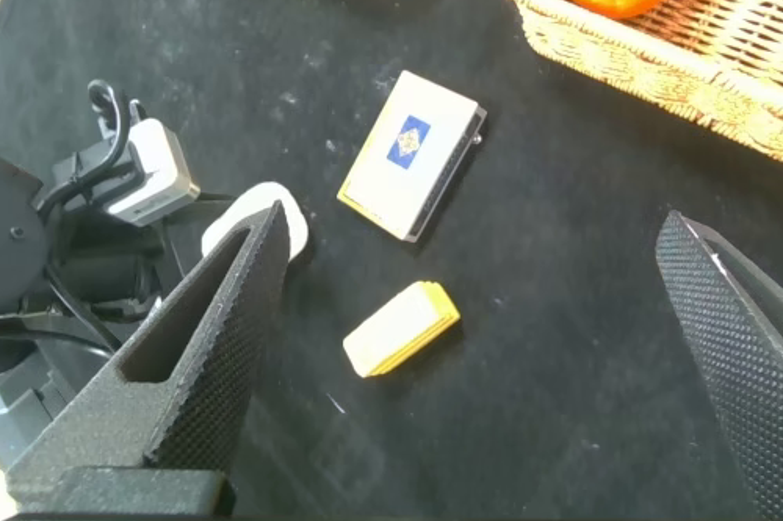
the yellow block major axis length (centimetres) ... 7.2
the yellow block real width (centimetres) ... 3.4
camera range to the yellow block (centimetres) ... 30.3
